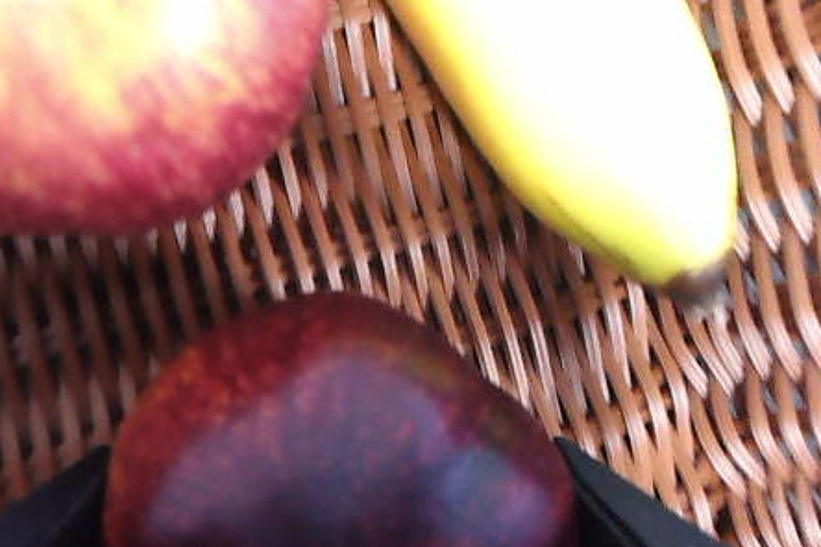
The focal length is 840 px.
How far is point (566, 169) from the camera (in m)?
0.121
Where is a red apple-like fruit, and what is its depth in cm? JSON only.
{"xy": [341, 531], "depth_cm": 8.9}
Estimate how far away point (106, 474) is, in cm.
11.2
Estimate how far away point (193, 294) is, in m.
0.149
